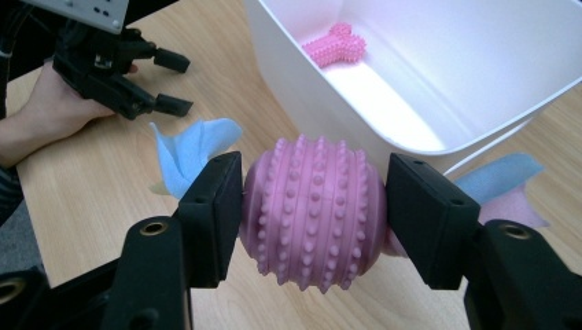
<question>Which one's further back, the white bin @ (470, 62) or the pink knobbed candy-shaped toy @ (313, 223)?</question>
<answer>the white bin</answer>
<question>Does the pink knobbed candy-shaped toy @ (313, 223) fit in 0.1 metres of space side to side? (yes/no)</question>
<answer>yes</answer>
